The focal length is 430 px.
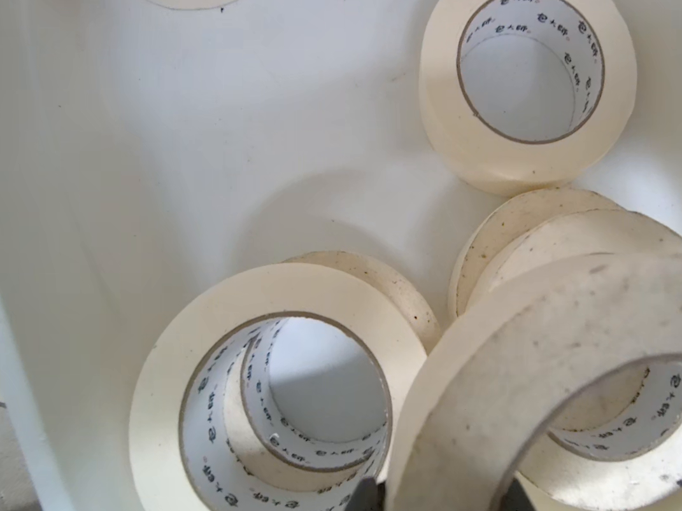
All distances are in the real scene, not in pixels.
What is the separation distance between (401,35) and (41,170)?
188 mm

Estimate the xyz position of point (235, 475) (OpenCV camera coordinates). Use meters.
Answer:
(-0.042, 0.089, 0.200)

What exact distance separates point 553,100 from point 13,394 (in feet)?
0.91

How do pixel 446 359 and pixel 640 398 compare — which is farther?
pixel 640 398

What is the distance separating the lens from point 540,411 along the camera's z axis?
0.236ft

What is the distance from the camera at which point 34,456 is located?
0.17 meters

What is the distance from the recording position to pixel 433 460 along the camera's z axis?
0.07 m

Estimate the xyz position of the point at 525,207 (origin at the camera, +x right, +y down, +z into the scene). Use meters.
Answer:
(0.094, -0.023, 0.203)

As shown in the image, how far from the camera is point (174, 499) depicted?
0.579 ft

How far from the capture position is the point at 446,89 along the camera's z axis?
21.6 cm

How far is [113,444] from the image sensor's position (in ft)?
0.61

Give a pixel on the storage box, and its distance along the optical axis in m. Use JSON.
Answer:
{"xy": [133, 183], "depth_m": 0.261}

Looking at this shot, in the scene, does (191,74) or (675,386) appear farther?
(191,74)

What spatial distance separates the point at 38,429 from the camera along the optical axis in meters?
0.17

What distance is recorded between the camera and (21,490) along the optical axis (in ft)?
0.87

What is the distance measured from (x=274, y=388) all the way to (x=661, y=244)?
206 millimetres

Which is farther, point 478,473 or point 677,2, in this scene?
point 677,2

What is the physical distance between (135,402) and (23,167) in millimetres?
101
